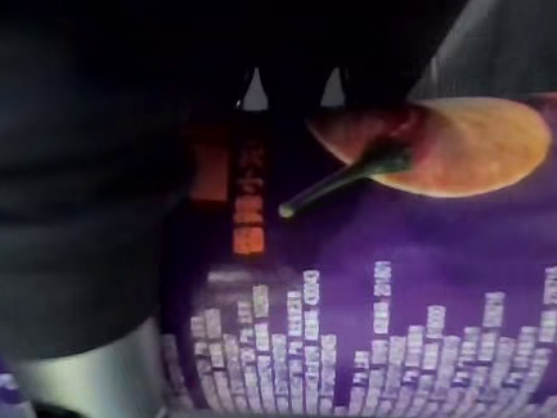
**Question:** How far off is the purple chips can at pixel (408,322) from the spot at (353,199)?
A) 2.4 cm B) 4.1 cm
**Answer:** A) 2.4 cm

**Question:** I want to know how far the spot at (404,109) is from the camera.
A) 8.7 cm B) 1.4 cm C) 2.6 cm D) 4.8 cm
**Answer:** A) 8.7 cm

**Question:** Guess how far the purple chips can at pixel (408,322) is from the lens.
A) 7.0 cm B) 4.8 cm
**Answer:** A) 7.0 cm

**Question:** The spot at (143,237) nearer to the lens than the spot at (392,122)?
A) Yes B) No
**Answer:** A) Yes

**Question:** If I'm looking through this camera, how far away is the spot at (173,199)?
A) 3.2 cm B) 5.7 cm
**Answer:** B) 5.7 cm

**Question:** Estimate the camera's range to the spot at (353,199).
A) 7.3 cm B) 12.0 cm C) 4.4 cm
**Answer:** A) 7.3 cm

